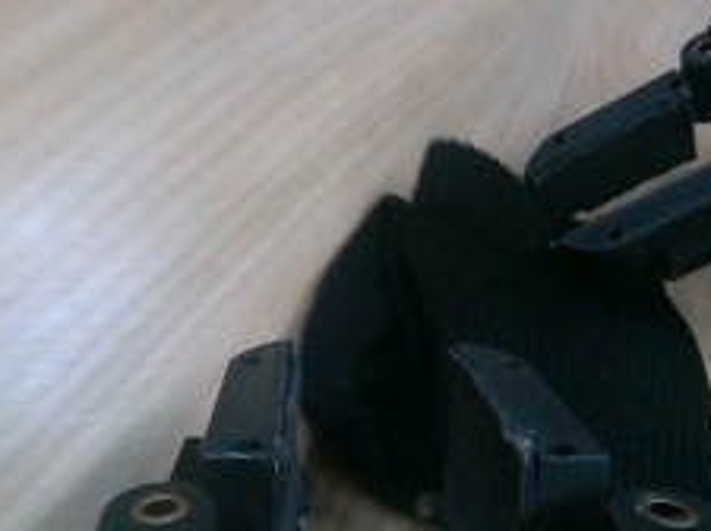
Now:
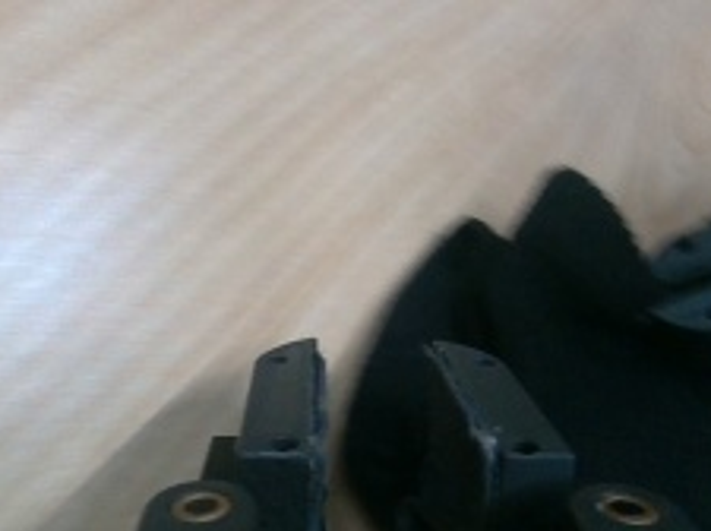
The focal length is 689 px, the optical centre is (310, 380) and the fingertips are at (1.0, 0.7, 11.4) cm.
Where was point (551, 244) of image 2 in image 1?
[455, 206]
